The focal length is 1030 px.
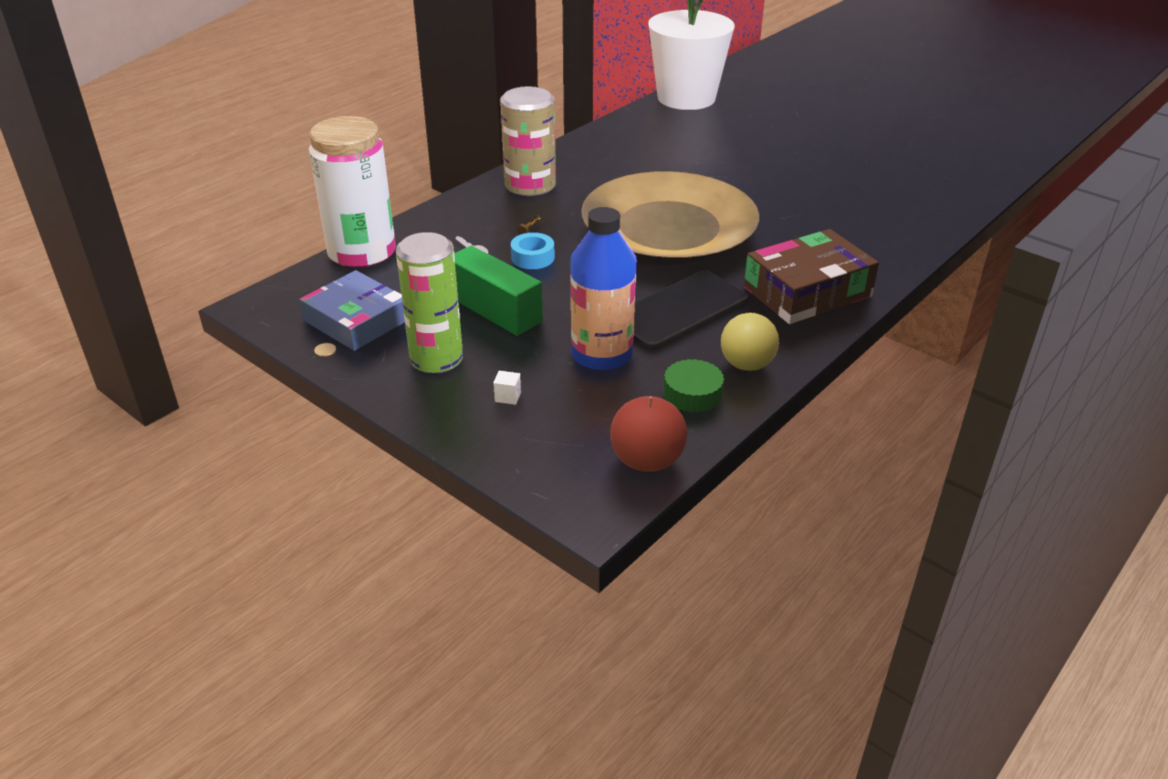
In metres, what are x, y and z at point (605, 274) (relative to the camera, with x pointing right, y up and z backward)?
(0.020, 0.108, -0.958)

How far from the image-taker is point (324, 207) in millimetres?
1134

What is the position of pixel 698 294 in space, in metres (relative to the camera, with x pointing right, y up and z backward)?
(0.125, 0.104, -1.120)

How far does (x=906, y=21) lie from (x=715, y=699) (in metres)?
1.240

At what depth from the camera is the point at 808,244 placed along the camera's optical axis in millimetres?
1131

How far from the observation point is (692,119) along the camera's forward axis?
1500 millimetres

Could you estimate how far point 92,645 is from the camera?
6.071 feet

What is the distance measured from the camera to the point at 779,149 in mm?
1424

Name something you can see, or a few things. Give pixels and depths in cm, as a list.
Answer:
- can [430, 302]: 96.3 cm
- box [810, 275]: 108.1 cm

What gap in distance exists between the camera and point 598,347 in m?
1.010

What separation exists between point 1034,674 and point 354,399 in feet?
3.113

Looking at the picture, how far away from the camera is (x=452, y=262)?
3.144 ft

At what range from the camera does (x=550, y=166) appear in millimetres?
1298

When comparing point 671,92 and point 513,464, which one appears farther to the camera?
point 671,92

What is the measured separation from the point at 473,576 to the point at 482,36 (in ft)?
4.994

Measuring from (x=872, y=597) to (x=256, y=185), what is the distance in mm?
2300

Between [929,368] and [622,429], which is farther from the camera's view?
[929,368]

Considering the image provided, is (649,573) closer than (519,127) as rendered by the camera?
No
